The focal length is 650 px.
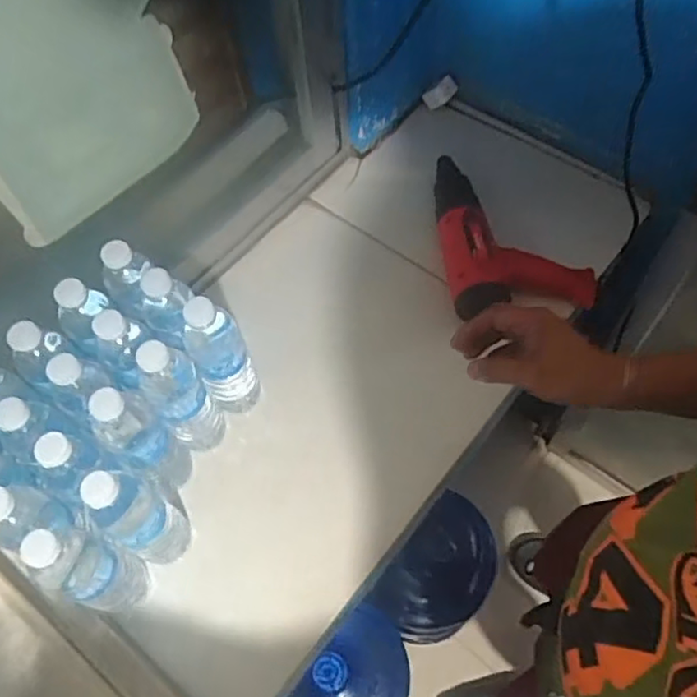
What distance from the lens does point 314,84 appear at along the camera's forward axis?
108.6cm

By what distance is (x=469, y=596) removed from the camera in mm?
1235

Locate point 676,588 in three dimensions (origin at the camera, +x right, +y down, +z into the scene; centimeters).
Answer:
(18.2, 13.3, 36.0)

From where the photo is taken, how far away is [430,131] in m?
1.16

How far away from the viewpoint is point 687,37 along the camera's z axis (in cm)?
75.3

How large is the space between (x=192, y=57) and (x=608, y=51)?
0.74m

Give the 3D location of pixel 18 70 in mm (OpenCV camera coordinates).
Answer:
(-315, -266, 620)

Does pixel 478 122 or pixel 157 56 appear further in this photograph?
pixel 478 122

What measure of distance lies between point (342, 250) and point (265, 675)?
23.50 inches

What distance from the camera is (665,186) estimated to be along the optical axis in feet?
3.14

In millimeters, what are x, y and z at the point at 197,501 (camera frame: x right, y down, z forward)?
(-185, 188, 795)

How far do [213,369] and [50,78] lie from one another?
0.34 m

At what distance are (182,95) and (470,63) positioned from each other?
53.5 cm

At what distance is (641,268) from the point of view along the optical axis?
1072 millimetres

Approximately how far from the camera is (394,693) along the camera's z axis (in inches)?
45.07

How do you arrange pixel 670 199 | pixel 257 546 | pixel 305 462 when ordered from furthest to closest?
pixel 670 199
pixel 305 462
pixel 257 546

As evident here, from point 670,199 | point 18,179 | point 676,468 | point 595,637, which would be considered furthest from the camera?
point 676,468

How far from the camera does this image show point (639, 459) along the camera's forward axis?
167.2 cm

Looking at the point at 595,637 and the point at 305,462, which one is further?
the point at 305,462

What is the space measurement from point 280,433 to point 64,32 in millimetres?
526

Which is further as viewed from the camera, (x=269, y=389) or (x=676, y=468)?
(x=676, y=468)

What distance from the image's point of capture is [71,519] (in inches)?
25.91

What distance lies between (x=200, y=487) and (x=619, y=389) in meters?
0.50
